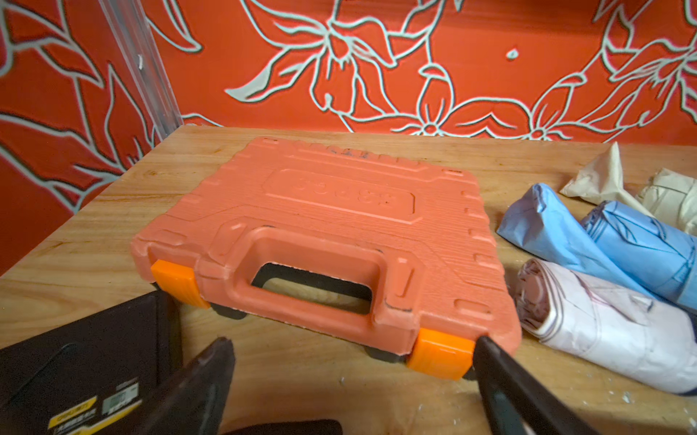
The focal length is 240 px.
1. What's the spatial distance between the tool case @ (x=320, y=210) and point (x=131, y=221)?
22.4 cm
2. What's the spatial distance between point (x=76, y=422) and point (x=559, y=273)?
30.8 cm
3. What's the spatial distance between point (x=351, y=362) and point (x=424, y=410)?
5.3 cm
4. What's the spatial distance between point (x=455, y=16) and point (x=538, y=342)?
44.0 cm
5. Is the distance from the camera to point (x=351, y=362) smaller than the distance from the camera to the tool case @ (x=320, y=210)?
yes
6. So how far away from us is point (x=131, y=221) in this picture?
26.6 cm
